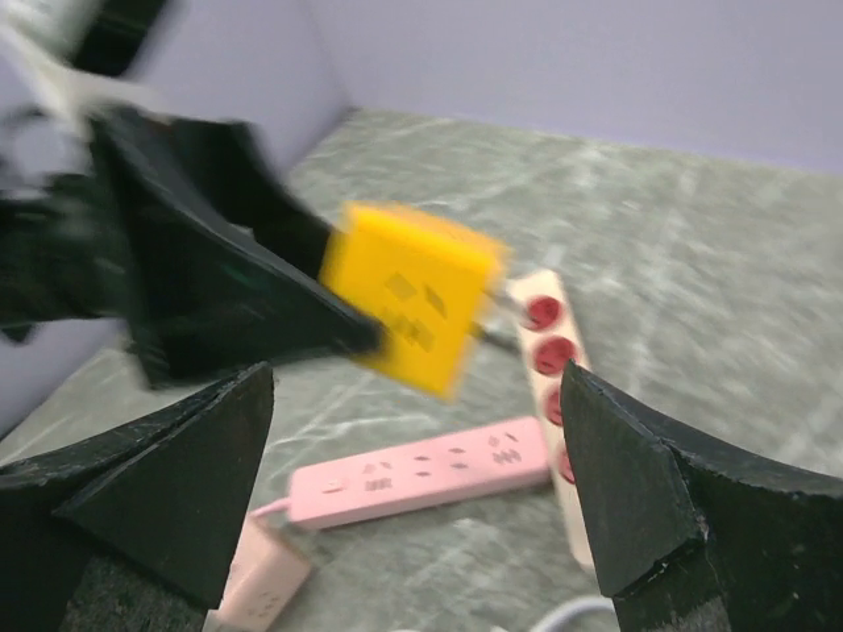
If y grows downward from the top of the photo, does the pink power strip at (498, 457) have a smaller y than the yellow plug at (408, 266)?
=> no
A graduated filter darkens the photo progressively toward its bottom edge. Which of the pink power strip at (498, 457) or the yellow plug at (408, 266) gets darkened more?
=> the pink power strip
With a depth crop keeping only points closer than some threshold, which of the pink power strip at (498, 457) or the yellow plug at (408, 266) could be kept while the other is removed?
=> the yellow plug
If a point cloud filter discards everything beyond a cutoff distance, which of the pink power strip at (498, 457) or the yellow plug at (408, 266) could survive while the other is cut?
=> the yellow plug
